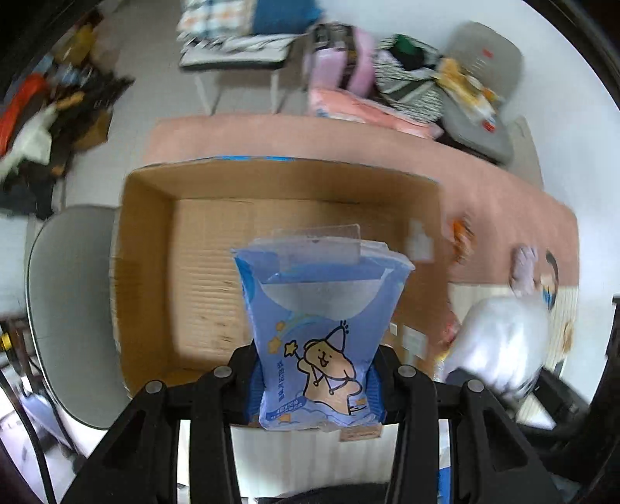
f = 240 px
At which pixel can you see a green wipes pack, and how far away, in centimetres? not found
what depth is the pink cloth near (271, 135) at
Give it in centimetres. 29.3 cm
